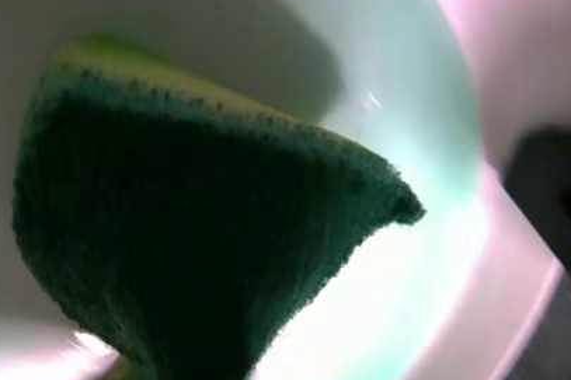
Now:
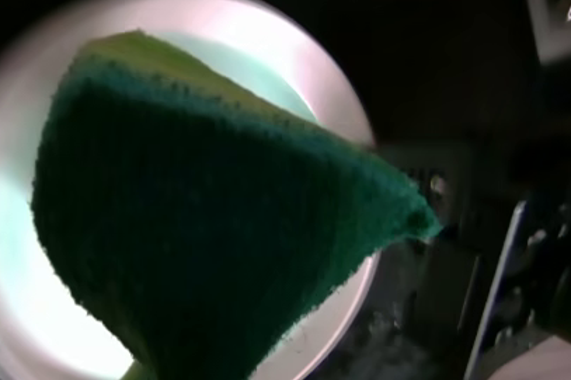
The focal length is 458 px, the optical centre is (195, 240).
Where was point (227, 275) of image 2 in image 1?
moved
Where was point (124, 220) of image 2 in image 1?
moved
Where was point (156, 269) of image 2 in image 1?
moved
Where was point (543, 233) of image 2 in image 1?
moved
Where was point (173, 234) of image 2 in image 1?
moved
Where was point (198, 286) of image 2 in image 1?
moved
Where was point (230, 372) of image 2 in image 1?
on the gripper
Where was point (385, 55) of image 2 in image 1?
out of view
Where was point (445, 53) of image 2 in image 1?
out of view
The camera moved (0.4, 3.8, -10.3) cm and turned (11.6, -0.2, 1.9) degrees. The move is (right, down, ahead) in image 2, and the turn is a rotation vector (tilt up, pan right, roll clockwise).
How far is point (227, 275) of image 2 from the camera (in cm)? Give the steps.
Same point in image 1: it moved, so can't triangulate
Depth ≈ 7.8 cm
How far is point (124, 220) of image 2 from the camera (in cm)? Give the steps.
Same point in image 1: it moved, so can't triangulate
Depth ≈ 7.9 cm
